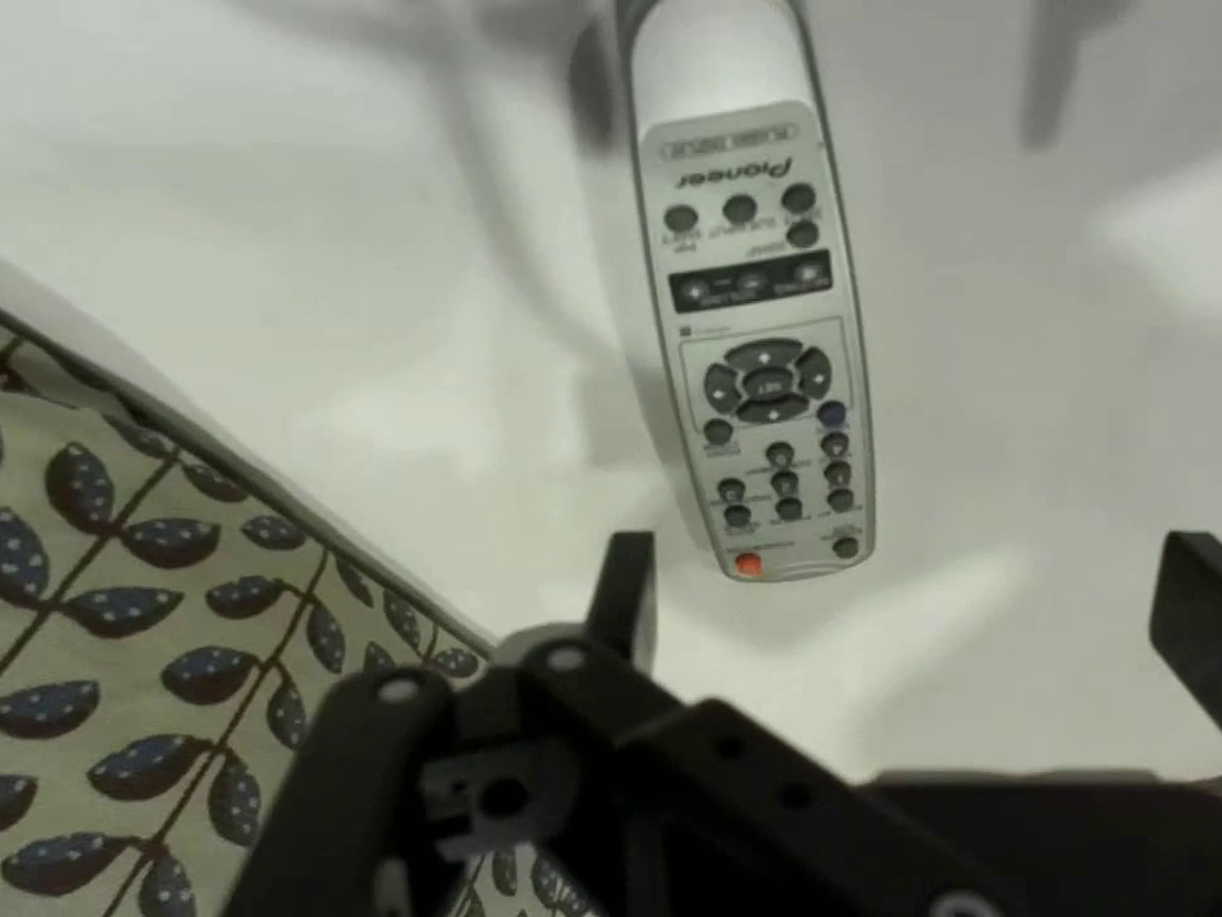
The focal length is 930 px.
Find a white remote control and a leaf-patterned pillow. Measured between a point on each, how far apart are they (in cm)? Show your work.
White remote control: pixel (761, 312), depth ≈ 21.0 cm
Leaf-patterned pillow: pixel (96, 611), depth ≈ 19.8 cm
Difference across the image ≈ 15.6 cm
Depth difference = 21.0 - 19.8 = 1.2 cm
Straight-line distance = √(difference across the image² + depth difference²) = √(15.6² + 1.2²) = 15.6 cm
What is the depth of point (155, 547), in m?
0.210
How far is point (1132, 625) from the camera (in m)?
0.319
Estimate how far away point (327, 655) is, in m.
0.239
